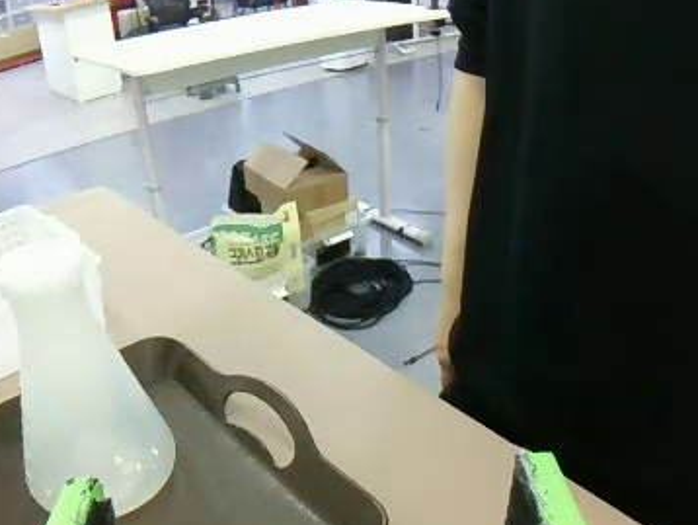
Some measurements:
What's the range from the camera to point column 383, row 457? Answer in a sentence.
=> In this image, the depth of point column 383, row 457 is roughly 46.5 centimeters.
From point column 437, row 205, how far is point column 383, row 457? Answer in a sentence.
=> Point column 437, row 205 and point column 383, row 457 sit about 253.9 centimeters from each other.
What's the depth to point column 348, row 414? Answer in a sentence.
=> From the lens, point column 348, row 414 is about 50.7 centimeters away.
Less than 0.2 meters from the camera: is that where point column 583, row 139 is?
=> no
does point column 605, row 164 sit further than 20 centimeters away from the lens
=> yes
